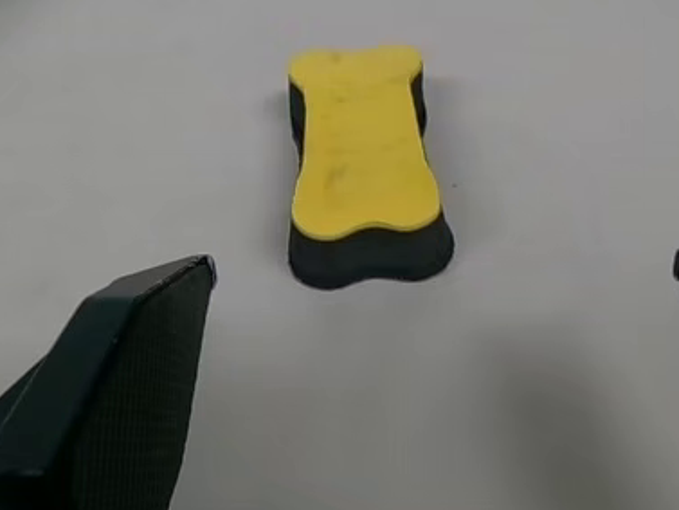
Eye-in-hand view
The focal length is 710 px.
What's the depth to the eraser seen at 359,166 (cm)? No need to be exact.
about 16cm
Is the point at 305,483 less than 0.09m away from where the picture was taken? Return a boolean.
false
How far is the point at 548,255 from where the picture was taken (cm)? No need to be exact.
about 16cm
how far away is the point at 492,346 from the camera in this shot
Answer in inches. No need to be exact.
about 6in
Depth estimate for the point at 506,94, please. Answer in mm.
about 202mm
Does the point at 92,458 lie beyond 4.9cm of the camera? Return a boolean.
true
